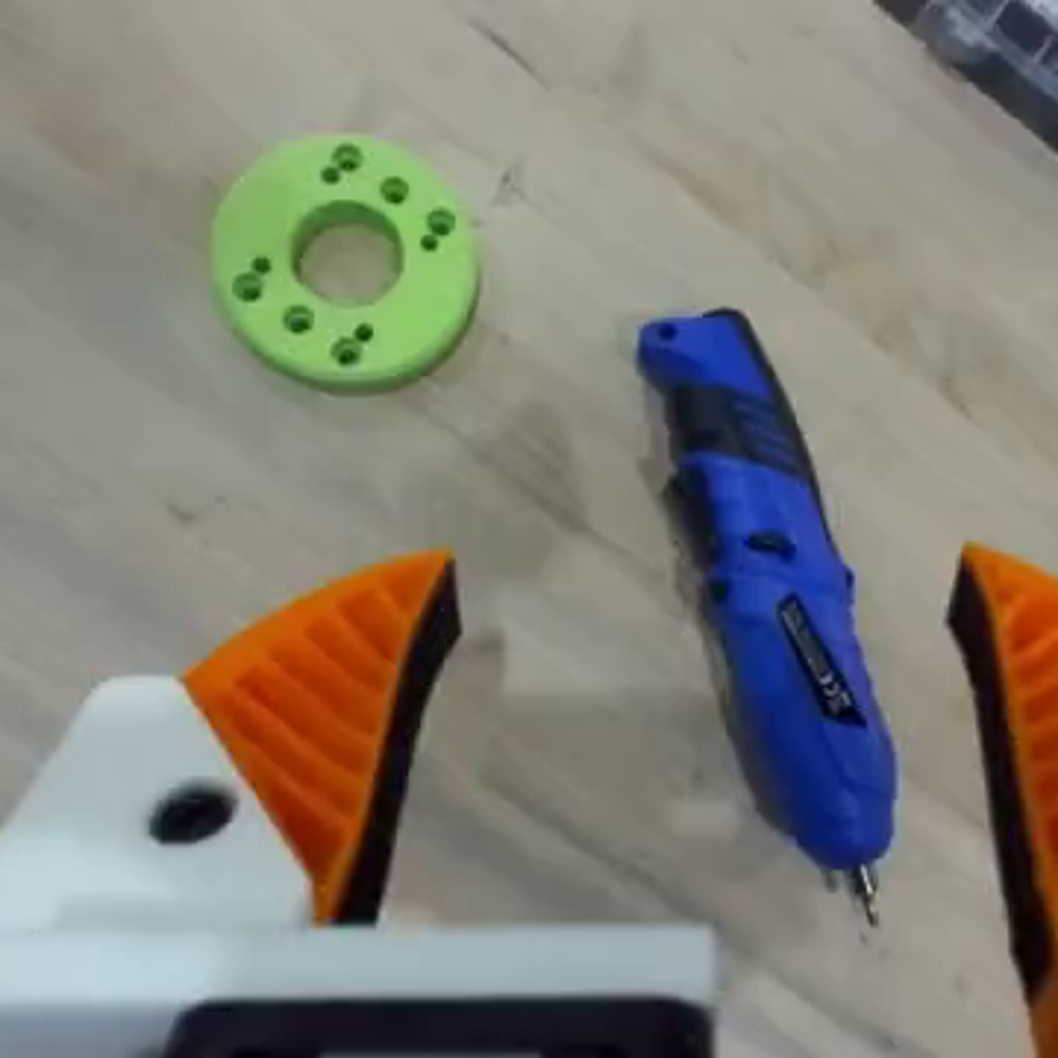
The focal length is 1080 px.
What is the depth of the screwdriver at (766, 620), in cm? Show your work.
True size ≈ 5.0 cm
Edges: (712, 635), (854, 598)
Size in the image = sqrt((854 - 712)^2 + (635 - 598)^2) = 147 px
Distance from the camera = focal length * true size / size in the image = 1080 * 5.0 / 147 = 36.7 cm
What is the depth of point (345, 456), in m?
0.387
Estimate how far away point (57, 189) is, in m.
0.370
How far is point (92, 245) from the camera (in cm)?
37.2
